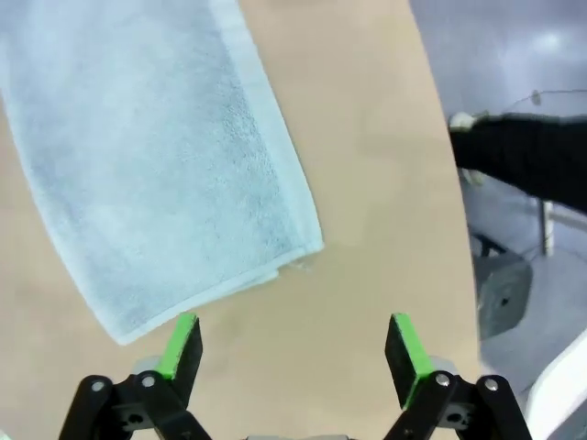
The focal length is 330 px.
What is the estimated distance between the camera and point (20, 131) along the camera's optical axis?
18.8 centimetres

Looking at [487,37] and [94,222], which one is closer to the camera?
[94,222]

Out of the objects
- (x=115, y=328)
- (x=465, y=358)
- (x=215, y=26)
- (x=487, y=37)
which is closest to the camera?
(x=215, y=26)

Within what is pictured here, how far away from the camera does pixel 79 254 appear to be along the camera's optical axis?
220 mm

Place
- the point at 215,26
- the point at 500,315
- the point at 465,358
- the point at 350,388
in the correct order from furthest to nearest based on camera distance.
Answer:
the point at 500,315
the point at 465,358
the point at 350,388
the point at 215,26

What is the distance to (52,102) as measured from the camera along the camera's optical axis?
190 millimetres

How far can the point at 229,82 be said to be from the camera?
217 millimetres

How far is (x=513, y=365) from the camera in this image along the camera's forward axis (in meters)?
1.621

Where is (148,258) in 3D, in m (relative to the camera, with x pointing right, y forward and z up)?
(-0.111, 0.232, -0.024)

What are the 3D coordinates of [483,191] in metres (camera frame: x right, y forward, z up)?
(0.831, 1.305, 0.159)

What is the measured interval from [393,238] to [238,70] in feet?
0.594

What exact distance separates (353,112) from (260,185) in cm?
9.0

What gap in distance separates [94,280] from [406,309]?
0.271 meters

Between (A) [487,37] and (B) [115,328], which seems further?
(A) [487,37]

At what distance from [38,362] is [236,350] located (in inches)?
7.89

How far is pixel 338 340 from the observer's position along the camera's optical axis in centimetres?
28.2

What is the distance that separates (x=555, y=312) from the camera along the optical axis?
5.287 ft

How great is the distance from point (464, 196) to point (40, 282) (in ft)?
4.690

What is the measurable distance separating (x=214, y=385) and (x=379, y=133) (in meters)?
0.256

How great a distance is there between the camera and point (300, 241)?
0.253 meters

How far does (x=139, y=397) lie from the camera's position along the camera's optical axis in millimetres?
83

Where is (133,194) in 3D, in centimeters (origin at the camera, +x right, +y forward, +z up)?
(-11.7, 22.0, 2.3)
